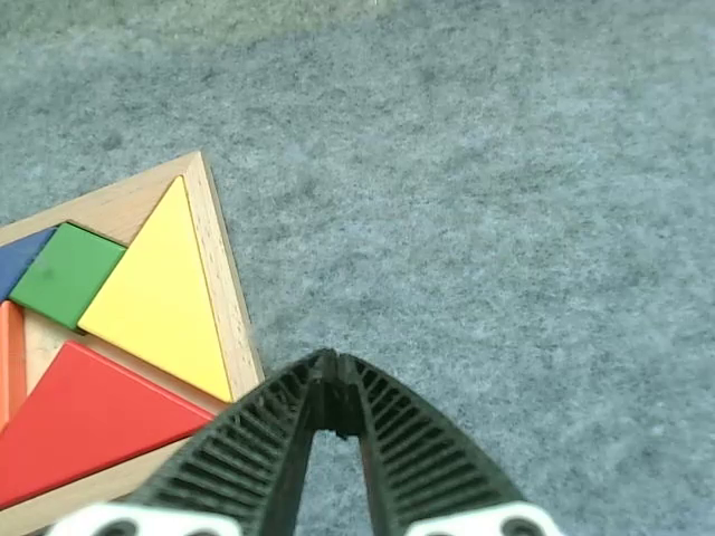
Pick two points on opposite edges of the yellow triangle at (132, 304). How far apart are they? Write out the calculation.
Physical size ~ 4.5 cm
Edges: (83, 316), (206, 288)
Apparent size = sqrt((206 - 83)**2 + (316 - 288)**2) = 126 px
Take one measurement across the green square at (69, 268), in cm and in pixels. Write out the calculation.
Physical size ~ 3.4 cm
Edges: (42, 312), (92, 233)
Apparent size = sqrt((92 - 42)**2 + (312 - 233)**2) = 93 px
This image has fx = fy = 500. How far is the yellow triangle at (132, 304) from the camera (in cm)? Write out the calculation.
Depth = focal length * physical size / apparent size = 500 * 4.5 / 126 = 17.9 cm
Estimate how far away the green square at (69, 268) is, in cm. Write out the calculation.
Depth = focal length * physical size / apparent size = 500 * 3.4 / 93 = 18.3 cm
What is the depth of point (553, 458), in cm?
14.6
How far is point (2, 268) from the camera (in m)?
0.195
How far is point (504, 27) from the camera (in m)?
0.219
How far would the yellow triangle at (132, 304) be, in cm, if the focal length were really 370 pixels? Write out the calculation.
Depth = focal length * physical size / apparent size = 370 * 4.5 / 126 = 13.2 cm
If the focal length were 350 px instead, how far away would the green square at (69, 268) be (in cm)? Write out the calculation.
Depth = focal length * physical size / apparent size = 350 * 3.4 / 93 = 12.8 cm
